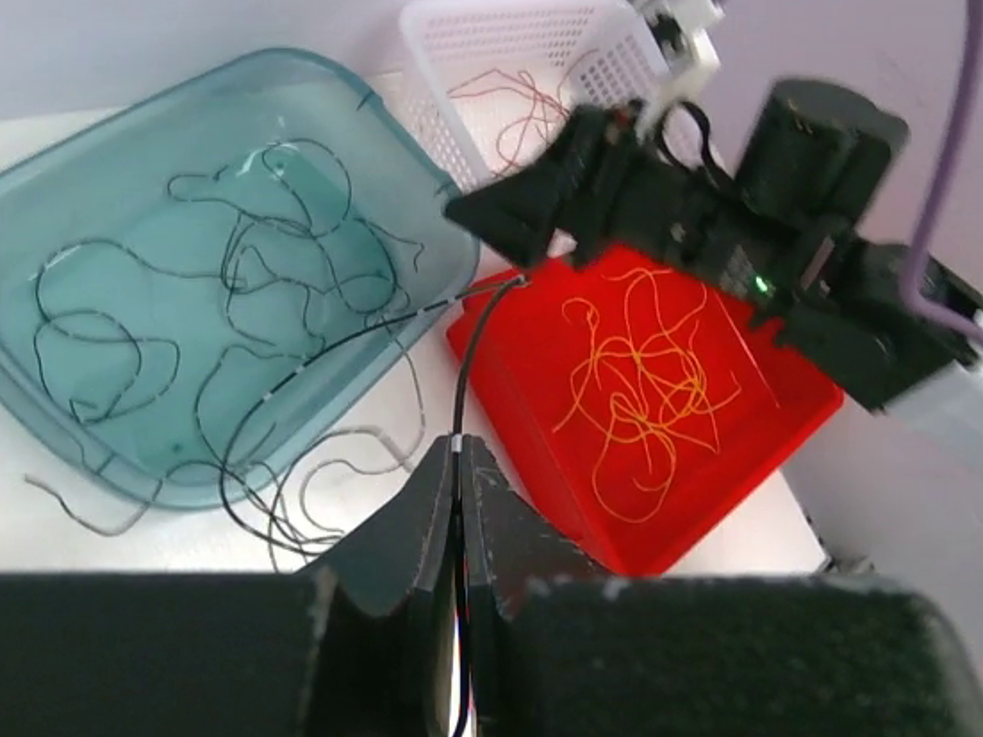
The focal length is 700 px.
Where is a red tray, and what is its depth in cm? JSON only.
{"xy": [766, 402], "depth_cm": 85.3}
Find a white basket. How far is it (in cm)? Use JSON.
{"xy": [587, 47], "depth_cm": 84.4}
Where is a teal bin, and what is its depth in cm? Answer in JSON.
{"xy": [131, 286], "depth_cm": 52.1}
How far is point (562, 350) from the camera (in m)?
0.71
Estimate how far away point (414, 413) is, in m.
0.61
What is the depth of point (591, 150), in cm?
38.2
